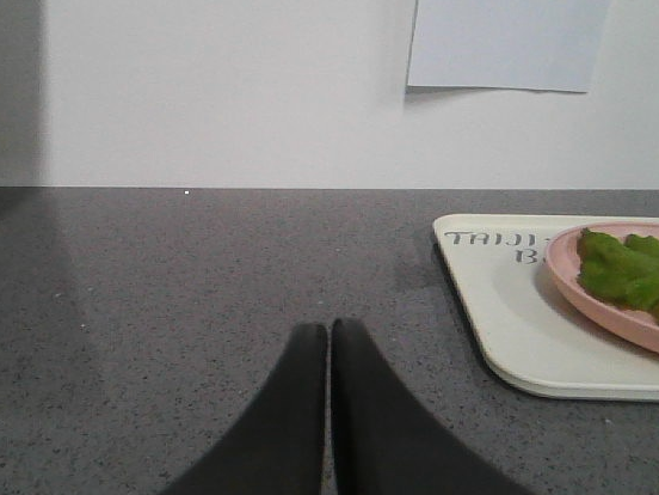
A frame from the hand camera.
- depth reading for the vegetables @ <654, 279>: 394 mm.
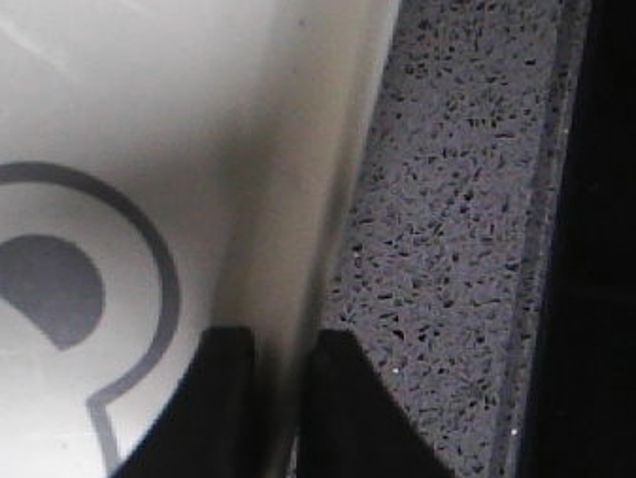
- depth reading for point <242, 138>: 136 mm.
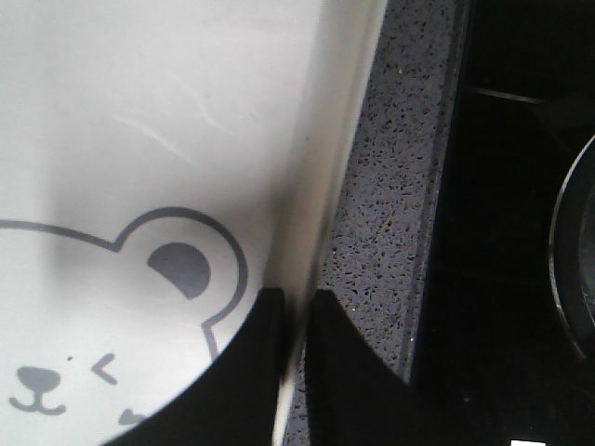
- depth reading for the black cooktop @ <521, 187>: 243 mm.
